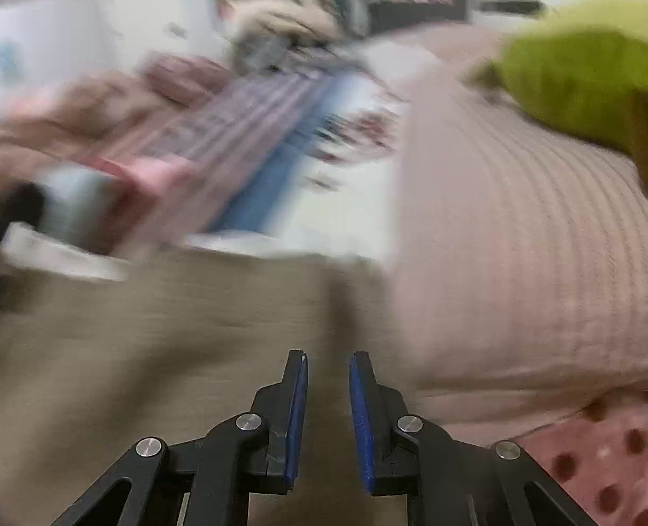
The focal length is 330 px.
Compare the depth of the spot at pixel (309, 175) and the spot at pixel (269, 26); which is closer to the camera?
The spot at pixel (309, 175)
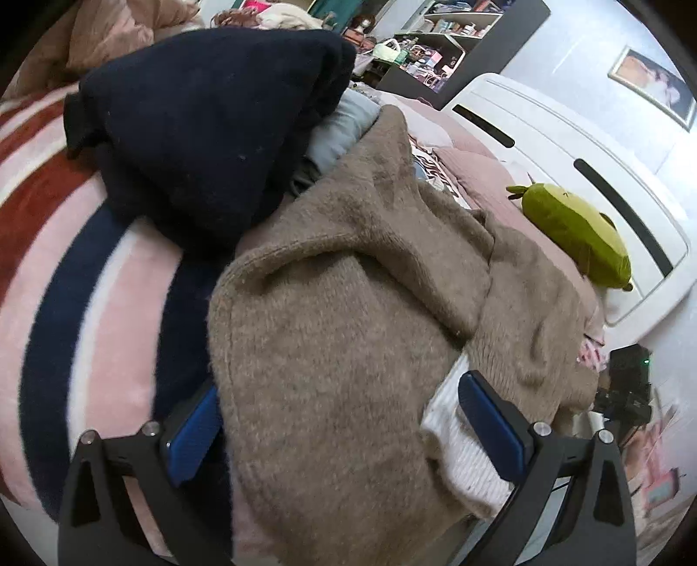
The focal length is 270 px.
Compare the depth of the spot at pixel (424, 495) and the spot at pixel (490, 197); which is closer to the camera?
The spot at pixel (424, 495)
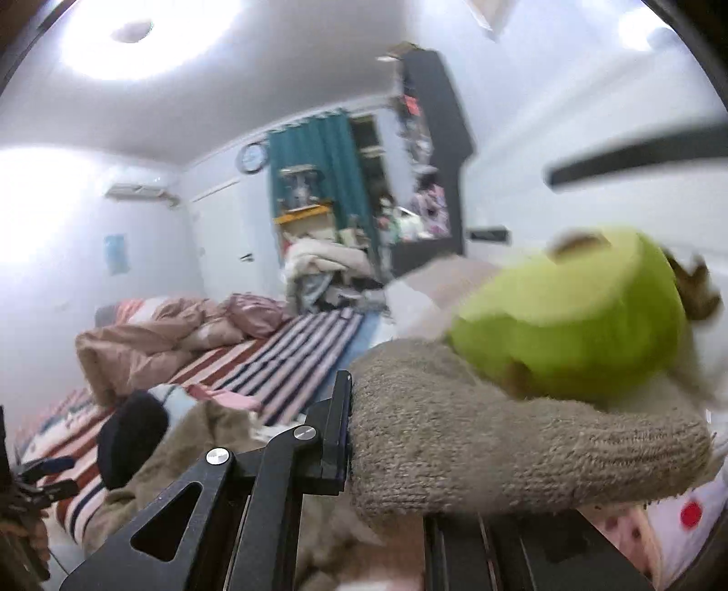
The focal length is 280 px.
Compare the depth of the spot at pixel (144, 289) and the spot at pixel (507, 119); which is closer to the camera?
The spot at pixel (507, 119)
